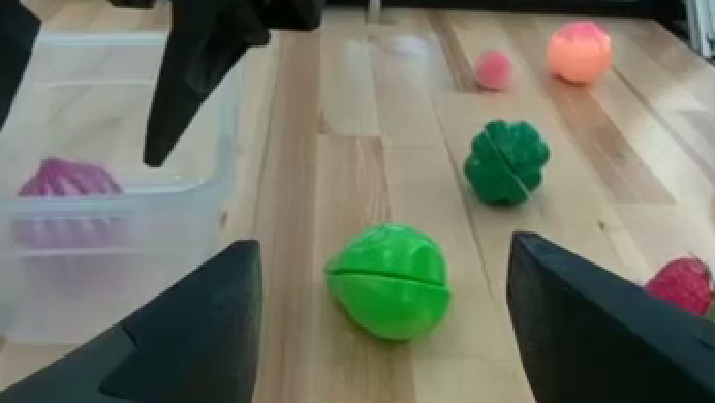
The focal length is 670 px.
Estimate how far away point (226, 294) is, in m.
0.083
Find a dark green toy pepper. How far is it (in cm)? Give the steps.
Pixel: (511, 153)
Endpoints: (491, 203), (520, 123)
Size in the image = √((520 − 491)² + (203 − 123)²) = 85 px
Actual size ≈ 4.9 cm
Depth = focal length × actual size ÷ size in the image = 670 × 4.9 ÷ 85 = 38.6 cm
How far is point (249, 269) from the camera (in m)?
0.093
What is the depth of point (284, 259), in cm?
35.1
